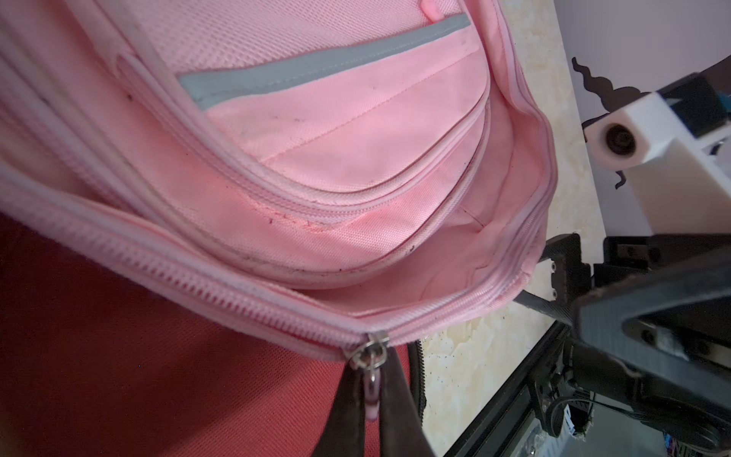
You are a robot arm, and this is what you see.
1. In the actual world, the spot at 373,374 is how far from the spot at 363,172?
Looks like 7.1 centimeters.
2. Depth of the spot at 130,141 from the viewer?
Close to 6.9 centimeters.
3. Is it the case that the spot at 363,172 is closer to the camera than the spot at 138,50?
No
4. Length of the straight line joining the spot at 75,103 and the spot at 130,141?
1.3 centimeters or so.
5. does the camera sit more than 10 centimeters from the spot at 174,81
No
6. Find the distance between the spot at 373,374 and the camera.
Depth: 7.7 centimeters.
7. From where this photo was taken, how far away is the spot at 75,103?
I'd say 6.4 centimeters.
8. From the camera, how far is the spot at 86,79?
Depth: 6.5 centimeters.
